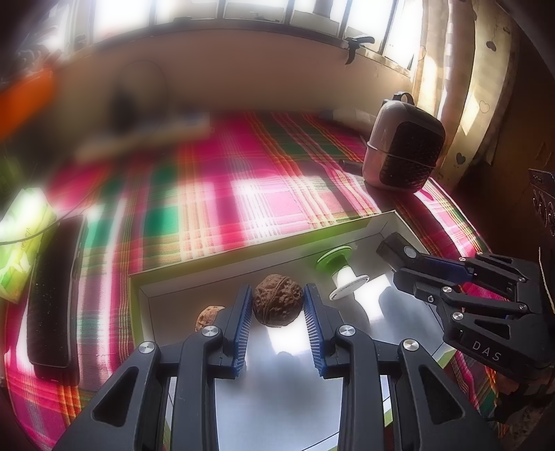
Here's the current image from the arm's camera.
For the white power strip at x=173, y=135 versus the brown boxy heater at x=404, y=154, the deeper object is the white power strip.
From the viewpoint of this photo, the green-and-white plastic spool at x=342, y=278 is 14.9 centimeters away.
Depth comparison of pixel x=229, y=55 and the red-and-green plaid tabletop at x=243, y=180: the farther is pixel x=229, y=55.
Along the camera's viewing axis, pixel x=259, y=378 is 11.8 centimeters out.
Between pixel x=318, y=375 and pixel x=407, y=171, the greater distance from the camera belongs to pixel x=407, y=171.
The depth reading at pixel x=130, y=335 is 11.8 centimeters.
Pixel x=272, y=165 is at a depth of 27.7 centimeters.
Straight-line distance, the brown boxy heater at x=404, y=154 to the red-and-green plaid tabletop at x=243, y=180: 21.3 centimeters.
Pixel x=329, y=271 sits 16.3 centimeters from the camera.
